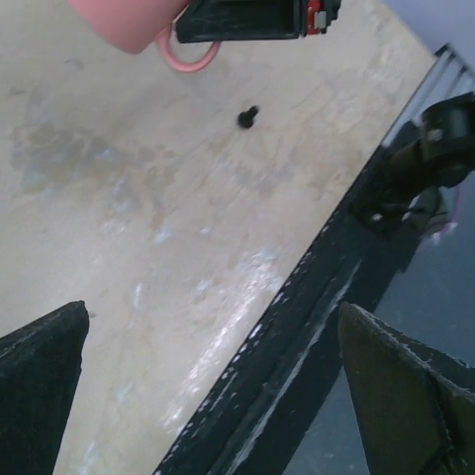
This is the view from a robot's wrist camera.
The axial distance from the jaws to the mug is 182 mm.
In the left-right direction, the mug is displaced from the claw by 53 mm left.
